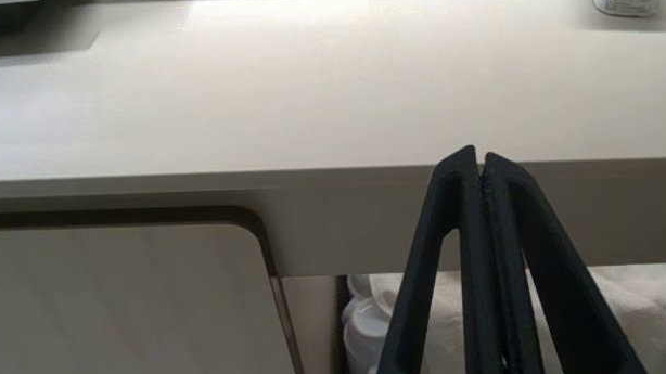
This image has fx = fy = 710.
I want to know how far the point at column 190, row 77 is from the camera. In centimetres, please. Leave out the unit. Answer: 49.8
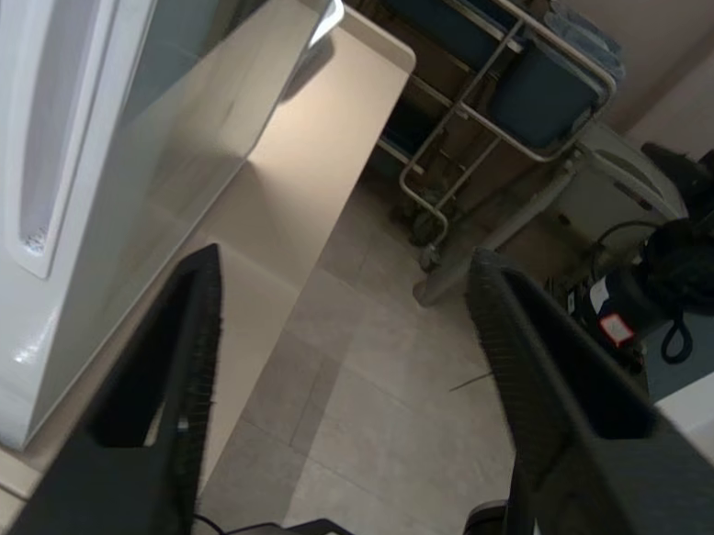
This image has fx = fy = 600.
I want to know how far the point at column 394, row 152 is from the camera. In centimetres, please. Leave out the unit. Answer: 222.6
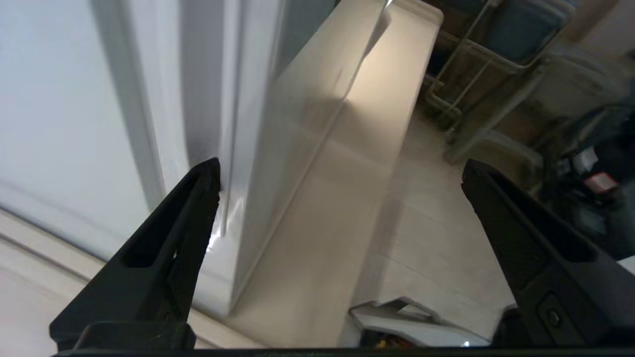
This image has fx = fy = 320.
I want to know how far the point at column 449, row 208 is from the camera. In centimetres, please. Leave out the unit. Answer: 179.0
